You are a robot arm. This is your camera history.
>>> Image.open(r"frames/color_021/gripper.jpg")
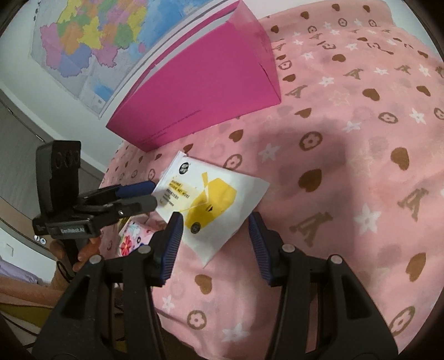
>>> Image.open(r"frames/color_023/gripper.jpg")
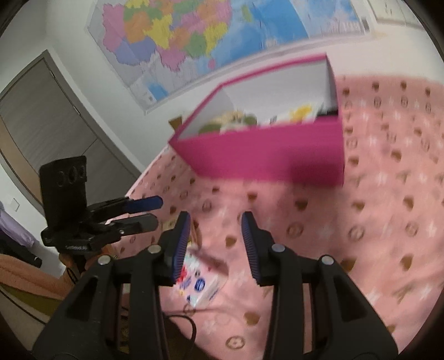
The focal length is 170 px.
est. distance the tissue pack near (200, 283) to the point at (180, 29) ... 569 mm.
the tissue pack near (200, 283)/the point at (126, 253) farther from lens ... The point at (126, 253).
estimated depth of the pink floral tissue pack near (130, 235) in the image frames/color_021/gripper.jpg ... 173 mm.
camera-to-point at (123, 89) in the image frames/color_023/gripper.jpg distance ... 717 mm.
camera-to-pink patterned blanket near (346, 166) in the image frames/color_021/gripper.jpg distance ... 94 mm.
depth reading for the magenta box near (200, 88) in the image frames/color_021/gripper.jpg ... 173 mm.
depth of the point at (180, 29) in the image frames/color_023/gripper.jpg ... 346 mm.
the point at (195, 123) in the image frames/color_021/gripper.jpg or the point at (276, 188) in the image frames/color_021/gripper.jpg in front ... The point at (276, 188) in the image frames/color_021/gripper.jpg.
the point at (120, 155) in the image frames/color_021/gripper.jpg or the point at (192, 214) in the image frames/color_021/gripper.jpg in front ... The point at (192, 214) in the image frames/color_021/gripper.jpg.
